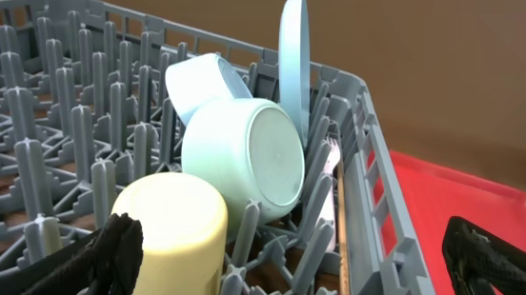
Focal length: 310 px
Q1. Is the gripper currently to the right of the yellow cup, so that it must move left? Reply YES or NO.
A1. YES

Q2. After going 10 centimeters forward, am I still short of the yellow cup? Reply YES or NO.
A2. NO

